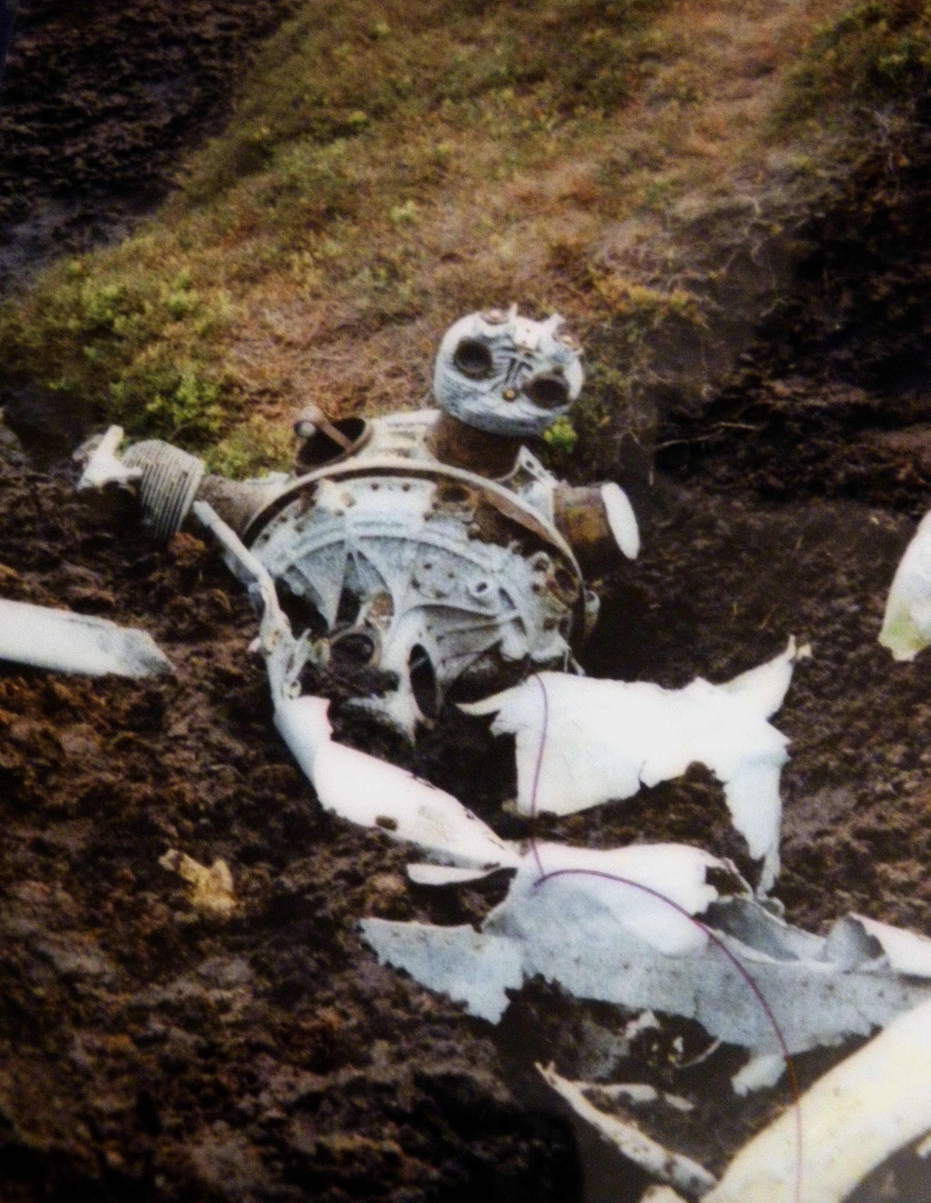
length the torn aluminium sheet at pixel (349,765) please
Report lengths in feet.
Approx. 2.7 feet.
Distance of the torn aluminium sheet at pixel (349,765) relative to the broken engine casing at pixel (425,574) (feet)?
Approx. 1.4 feet.
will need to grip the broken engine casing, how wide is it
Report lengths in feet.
Approx. 2.1 feet.
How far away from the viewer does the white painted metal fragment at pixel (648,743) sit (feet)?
Approx. 10.8 feet.
